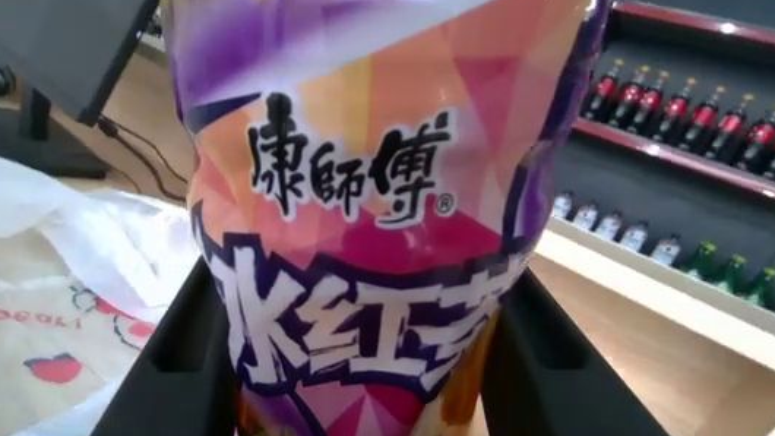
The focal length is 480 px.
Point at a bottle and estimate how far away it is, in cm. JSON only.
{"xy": [666, 135], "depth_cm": 160.7}
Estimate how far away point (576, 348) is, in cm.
8.3
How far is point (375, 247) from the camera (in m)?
0.065
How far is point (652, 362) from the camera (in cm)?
39.1
